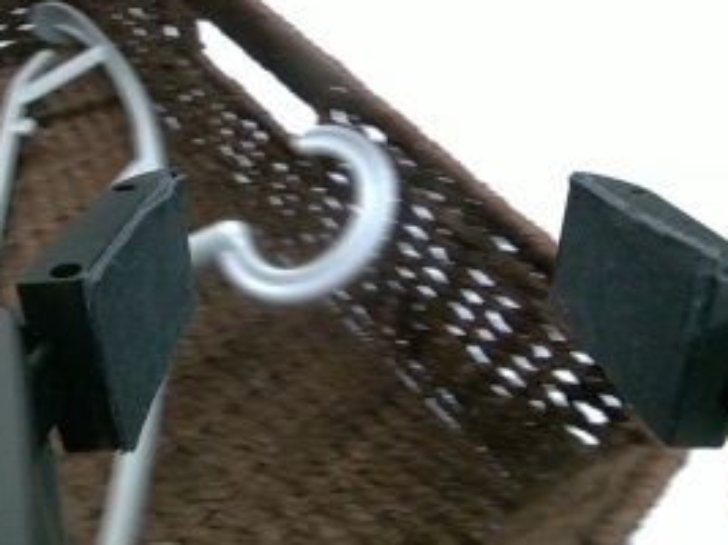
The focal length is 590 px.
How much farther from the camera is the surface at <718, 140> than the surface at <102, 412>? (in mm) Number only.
316
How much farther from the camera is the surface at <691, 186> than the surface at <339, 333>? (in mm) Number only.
96
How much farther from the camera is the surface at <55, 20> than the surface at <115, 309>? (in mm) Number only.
256
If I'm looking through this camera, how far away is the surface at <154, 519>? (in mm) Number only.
216
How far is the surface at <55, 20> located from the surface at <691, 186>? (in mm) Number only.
394
